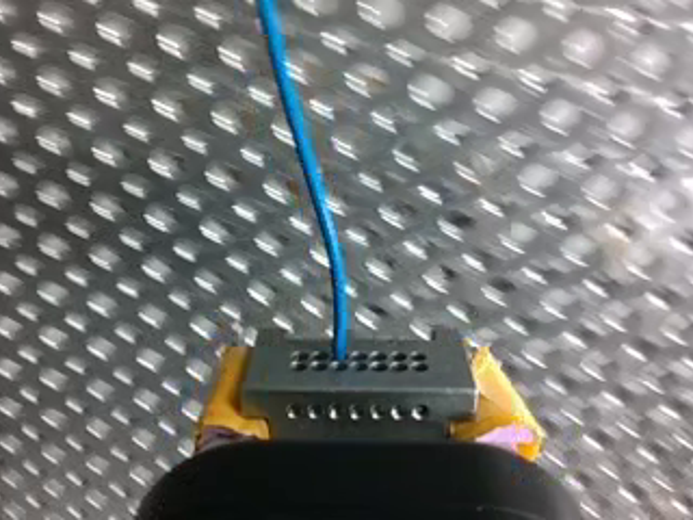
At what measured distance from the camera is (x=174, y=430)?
268mm

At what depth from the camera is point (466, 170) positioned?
209 mm

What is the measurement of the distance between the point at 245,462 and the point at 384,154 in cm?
14.6

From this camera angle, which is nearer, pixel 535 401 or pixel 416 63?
pixel 416 63

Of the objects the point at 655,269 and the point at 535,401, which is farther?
the point at 535,401

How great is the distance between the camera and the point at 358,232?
0.22 m

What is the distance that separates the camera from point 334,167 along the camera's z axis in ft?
0.70

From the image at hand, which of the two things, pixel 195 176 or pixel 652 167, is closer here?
pixel 652 167

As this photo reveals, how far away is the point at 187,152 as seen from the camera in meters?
0.22

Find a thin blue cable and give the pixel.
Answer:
(315, 176)

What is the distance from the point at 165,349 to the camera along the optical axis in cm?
25.2

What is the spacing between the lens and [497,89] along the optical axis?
0.20 meters

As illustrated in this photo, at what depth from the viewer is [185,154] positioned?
22.1cm

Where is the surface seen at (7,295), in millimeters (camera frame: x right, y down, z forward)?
(-131, 14, 253)

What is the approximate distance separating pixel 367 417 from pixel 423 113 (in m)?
0.12

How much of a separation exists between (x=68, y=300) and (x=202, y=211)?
0.225ft

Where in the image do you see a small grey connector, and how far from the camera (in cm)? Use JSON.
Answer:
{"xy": [360, 380], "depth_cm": 11.4}

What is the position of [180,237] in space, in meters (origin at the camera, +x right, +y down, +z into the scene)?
(-0.059, -0.008, 0.233)

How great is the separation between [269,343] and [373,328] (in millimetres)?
111
